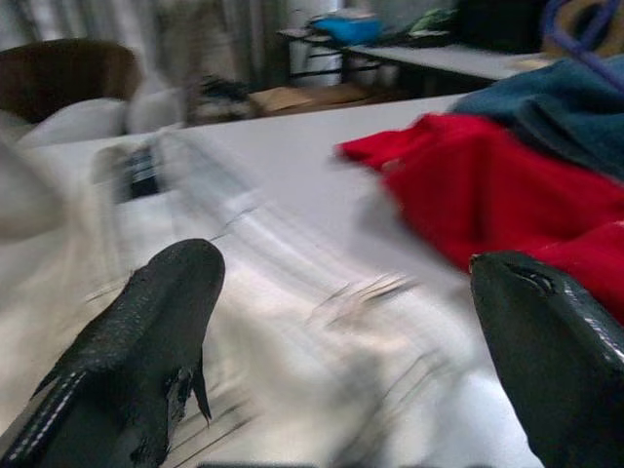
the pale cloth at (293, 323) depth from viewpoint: 16.5 centimetres
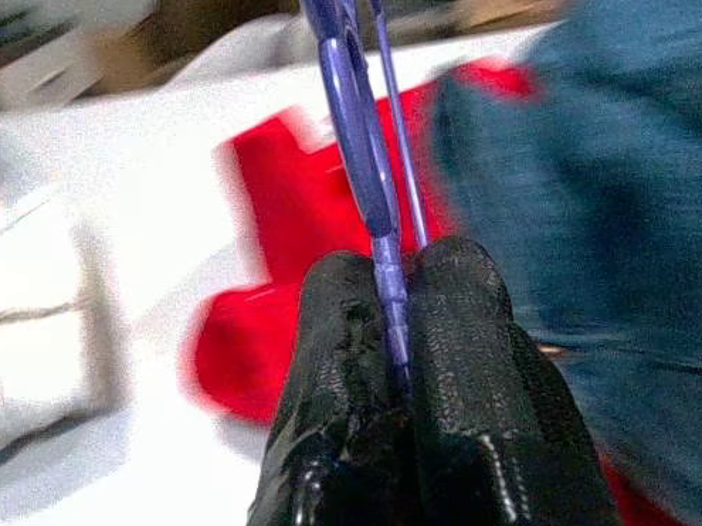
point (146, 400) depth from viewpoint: 24.4 centimetres
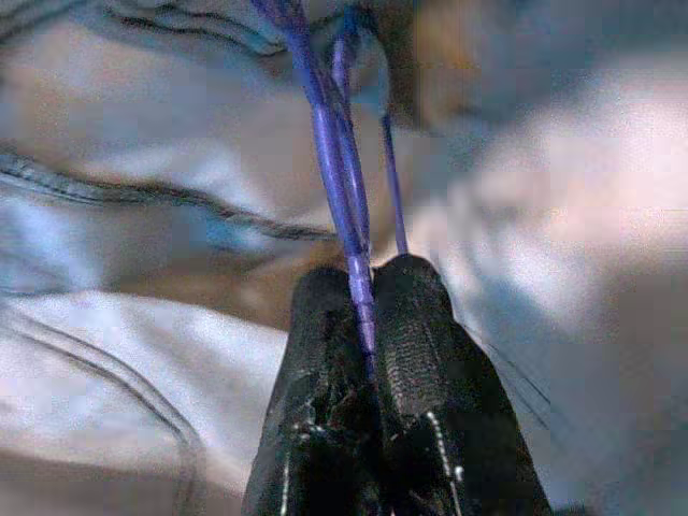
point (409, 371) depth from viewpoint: 6.2 centimetres
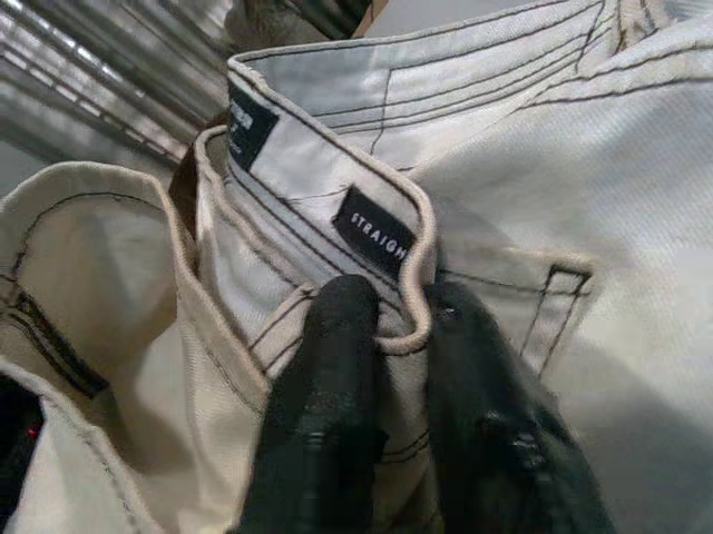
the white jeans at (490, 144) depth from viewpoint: 10.3 centimetres
